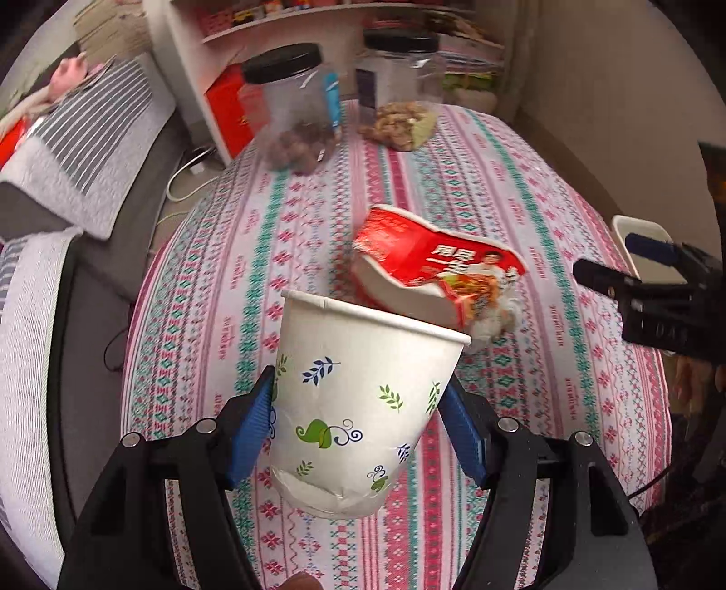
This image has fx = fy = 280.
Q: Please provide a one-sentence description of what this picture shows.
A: A black gripper with blue pads holds a white paper cup decorated with leaf designs above a table covered with a patterned cloth, on which a crushed red container and two clear jars with black lids also rest.
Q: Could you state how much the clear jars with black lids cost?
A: The price of the jars cannot be determined from the photo.
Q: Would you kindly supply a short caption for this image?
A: A robotic gripper grasps a paper cup at a cluttered table.
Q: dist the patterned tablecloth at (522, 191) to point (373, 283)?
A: 0.251 meters
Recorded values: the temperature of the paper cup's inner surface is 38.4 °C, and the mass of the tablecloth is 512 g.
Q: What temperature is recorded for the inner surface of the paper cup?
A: The recorded temperature of the paper cup's inner surface is 38.4 °C.
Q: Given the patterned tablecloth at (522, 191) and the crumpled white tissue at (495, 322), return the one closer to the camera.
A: the crumpled white tissue
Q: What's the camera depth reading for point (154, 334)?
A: 0.238 meters
